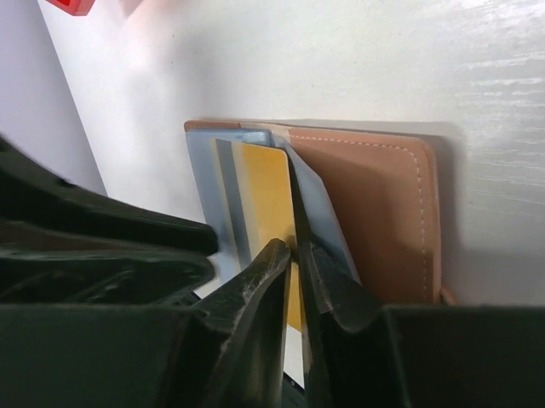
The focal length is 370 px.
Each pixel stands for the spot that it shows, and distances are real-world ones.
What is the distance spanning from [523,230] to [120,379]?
0.086m

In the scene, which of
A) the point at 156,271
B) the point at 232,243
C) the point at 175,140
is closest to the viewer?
the point at 156,271

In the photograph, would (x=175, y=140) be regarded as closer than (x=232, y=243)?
No

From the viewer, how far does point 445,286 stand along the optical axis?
0.342 feet

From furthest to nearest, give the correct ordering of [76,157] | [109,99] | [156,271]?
1. [76,157]
2. [109,99]
3. [156,271]

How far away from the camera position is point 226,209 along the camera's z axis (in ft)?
0.638

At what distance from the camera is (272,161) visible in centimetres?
14.4

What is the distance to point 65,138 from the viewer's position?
62.8 cm

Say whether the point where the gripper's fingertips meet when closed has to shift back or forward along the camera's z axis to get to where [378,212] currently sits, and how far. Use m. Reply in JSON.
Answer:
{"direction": "back", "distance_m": 0.038}

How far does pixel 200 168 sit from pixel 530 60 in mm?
165

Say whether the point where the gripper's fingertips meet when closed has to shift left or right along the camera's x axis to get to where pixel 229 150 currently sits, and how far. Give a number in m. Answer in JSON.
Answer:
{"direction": "left", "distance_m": 0.029}

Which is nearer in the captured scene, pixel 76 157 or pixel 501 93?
pixel 501 93

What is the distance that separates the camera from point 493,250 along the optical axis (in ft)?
0.288

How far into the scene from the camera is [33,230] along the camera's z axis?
16.0cm

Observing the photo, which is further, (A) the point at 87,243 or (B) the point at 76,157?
(B) the point at 76,157

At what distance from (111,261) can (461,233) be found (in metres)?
0.144

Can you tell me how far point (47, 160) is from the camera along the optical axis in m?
0.617

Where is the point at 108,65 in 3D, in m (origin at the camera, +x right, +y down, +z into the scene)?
(-0.148, -0.126, 0.343)

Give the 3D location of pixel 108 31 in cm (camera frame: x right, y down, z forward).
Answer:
(-13.2, -14.0, 30.5)

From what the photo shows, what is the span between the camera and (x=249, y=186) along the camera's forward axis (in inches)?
6.46

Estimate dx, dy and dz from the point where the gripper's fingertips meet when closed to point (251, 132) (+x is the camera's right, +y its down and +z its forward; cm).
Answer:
(-1.8, -4.8, 0.6)

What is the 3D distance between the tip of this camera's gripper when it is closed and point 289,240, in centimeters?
0.4

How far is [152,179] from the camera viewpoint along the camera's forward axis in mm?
348

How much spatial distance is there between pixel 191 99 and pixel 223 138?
54 millimetres

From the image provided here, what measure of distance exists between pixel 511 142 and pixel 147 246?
0.154m

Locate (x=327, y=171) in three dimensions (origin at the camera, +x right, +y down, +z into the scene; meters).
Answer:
(0.019, -0.011, 0.124)

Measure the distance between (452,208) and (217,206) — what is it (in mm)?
132
